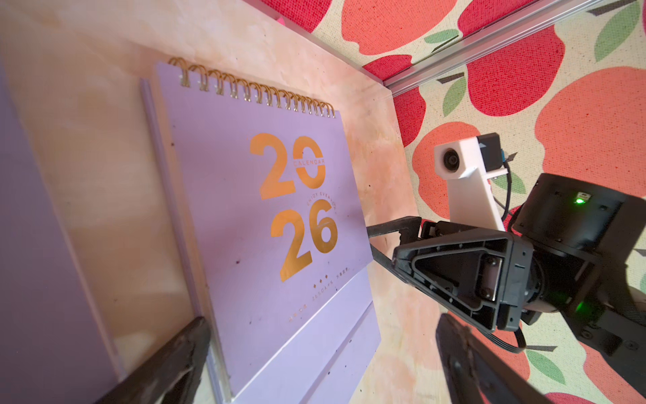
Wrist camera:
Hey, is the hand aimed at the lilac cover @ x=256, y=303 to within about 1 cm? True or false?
False
